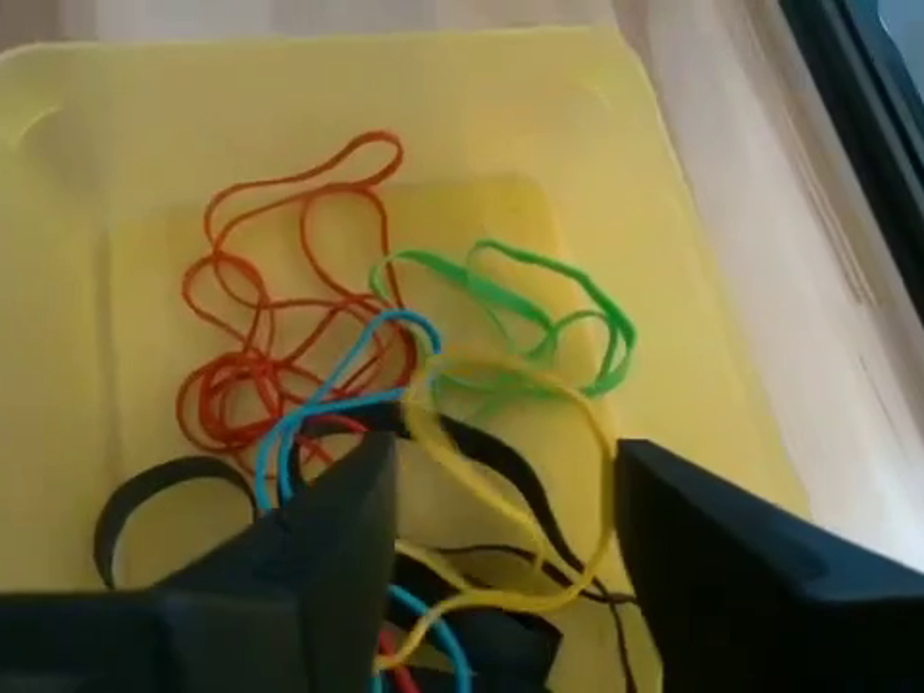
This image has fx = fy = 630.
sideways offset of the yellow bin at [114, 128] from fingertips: 10.8 cm left.
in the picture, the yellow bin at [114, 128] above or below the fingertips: Above.
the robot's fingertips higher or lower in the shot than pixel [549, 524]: Higher.
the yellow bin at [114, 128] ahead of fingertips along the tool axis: 9.5 cm.
